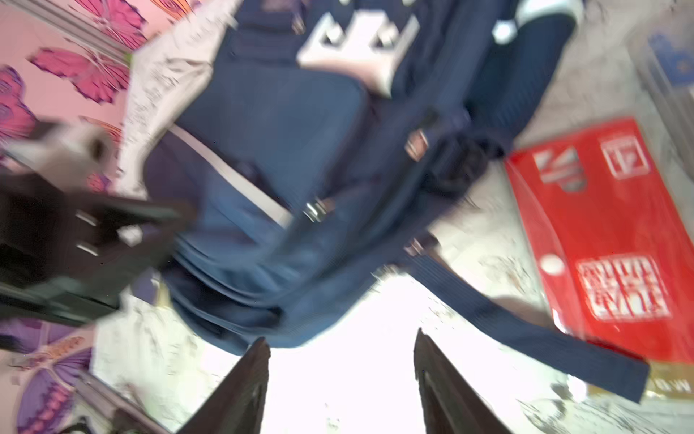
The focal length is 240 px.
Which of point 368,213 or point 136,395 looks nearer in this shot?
point 368,213

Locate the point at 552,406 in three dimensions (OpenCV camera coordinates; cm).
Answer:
(15.1, 12.8, 17.3)

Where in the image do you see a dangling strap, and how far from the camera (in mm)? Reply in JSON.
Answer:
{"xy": [524, 326], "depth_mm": 178}

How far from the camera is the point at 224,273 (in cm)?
17.1

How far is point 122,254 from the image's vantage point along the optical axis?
0.503ft

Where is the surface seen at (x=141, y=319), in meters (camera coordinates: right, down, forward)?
(-0.373, 0.185, 0.455)

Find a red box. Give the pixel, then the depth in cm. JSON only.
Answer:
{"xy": [608, 233], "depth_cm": 16.4}

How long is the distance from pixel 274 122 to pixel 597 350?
0.265m

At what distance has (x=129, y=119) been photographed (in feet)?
1.902

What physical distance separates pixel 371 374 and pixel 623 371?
0.582 feet

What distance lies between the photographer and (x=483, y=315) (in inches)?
7.63

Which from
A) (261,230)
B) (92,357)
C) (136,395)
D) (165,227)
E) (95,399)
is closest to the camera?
(261,230)

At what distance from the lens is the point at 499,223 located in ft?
0.657

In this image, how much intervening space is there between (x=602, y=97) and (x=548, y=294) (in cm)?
14.0

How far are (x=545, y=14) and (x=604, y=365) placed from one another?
211 mm

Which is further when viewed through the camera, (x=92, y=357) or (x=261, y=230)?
(x=92, y=357)

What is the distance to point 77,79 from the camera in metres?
0.576

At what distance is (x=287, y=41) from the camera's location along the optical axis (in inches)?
9.79

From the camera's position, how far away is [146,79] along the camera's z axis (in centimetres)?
56.2
